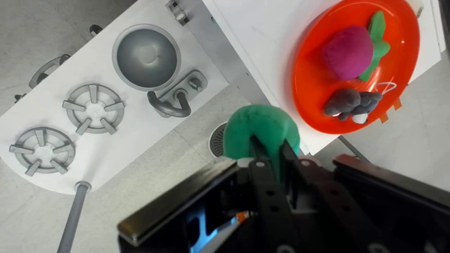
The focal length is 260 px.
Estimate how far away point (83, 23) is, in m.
0.951
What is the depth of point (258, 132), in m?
0.165
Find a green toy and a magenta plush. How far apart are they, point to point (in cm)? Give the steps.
Green toy: at (377, 27), depth ≈ 32.4 cm
Magenta plush: at (347, 52), depth ≈ 29.0 cm
Offset across the image ≈ 6.8 cm
Depth offset = 32.4 - 29.0 = 3.4 cm
Distance = √(offset across the image² + depth offset²) = √(6.8² + 3.4²) = 7.6 cm
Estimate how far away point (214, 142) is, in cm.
126.2
